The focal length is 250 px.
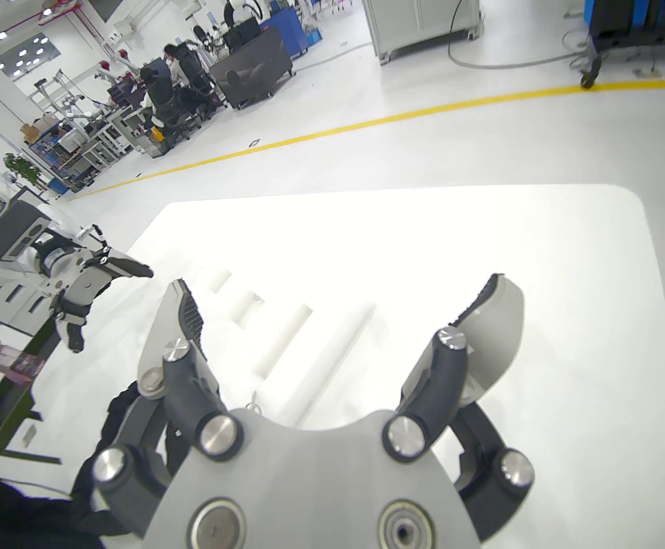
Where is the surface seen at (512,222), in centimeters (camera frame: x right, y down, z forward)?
(23.2, -5.0, 29.1)

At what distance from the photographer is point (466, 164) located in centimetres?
122.4

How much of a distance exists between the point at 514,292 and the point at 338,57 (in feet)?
13.212

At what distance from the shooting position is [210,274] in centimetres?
42.1

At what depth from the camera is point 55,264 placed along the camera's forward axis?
31.8 cm

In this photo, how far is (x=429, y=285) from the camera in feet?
0.953

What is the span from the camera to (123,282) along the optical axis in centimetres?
59.3

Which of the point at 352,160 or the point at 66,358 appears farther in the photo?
the point at 352,160

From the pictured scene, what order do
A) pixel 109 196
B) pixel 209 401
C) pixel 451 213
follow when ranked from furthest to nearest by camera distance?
pixel 109 196 > pixel 451 213 > pixel 209 401

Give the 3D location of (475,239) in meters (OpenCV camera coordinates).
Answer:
(0.188, -0.029, 0.299)

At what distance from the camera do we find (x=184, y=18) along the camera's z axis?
4328 millimetres

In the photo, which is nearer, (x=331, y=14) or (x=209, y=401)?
(x=209, y=401)

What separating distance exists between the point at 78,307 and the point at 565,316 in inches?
22.13

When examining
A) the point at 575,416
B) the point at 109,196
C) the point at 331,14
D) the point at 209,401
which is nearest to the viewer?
the point at 209,401

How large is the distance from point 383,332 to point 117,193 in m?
4.755

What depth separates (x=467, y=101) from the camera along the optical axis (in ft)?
5.048

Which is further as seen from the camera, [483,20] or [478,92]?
[483,20]

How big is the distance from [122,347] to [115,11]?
8053 millimetres

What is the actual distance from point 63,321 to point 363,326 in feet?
1.216

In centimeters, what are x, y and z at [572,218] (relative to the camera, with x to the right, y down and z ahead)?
(28.7, -5.1, 26.2)

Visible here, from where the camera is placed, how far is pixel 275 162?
2.063 m

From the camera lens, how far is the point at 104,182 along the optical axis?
422.9cm

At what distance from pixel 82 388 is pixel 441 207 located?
702 millimetres
